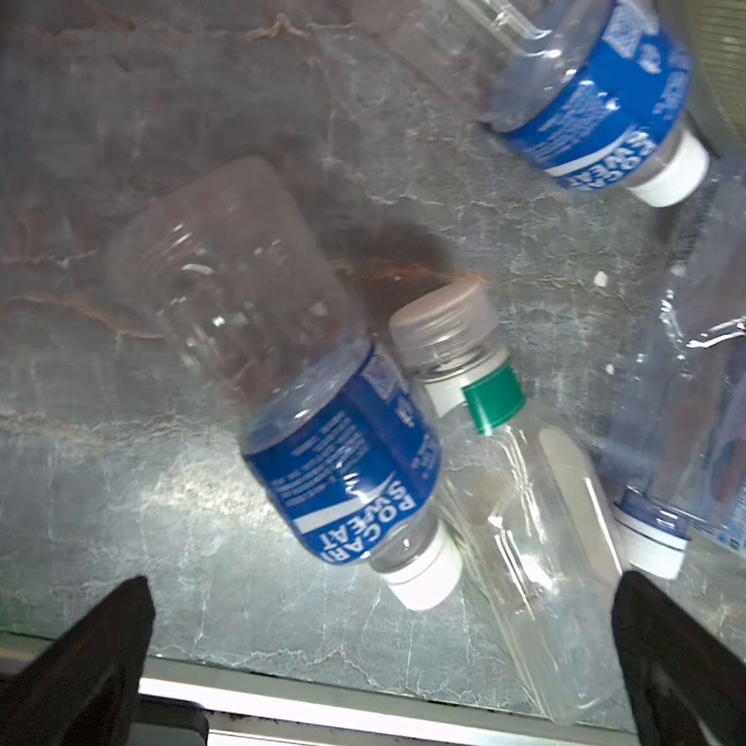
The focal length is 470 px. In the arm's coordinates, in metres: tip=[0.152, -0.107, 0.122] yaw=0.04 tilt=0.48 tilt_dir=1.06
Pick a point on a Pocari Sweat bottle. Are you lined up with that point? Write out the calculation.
Pocari Sweat bottle: pixel (340, 453)
Spot straight below the gripper: (338, 495)
Gap right in the image ≈ 0.001 m
Gap up in the image ≈ 0.012 m
Image right, in the arm's axes = (cos(yaw), sin(yaw)) = (cos(0.04), sin(0.04)) = (0.999, 0.040)
Image up, in the arm's axes = (-sin(yaw), cos(yaw)) = (-0.040, 0.999)
Move = gap right × image right + gap up × image up = 0.001 × (0.999, 0.040) + 0.012 × (-0.040, 0.999) = (0.001, 0.012) m
Goal = tip + move = (0.152, -0.107) + (0.001, 0.012) = (0.153, -0.095) m
Distance to move = √(0.001² + 0.012²) = 0.012 m
Lined up (within 0.02 m)? 0.012 < 0.02, so yes
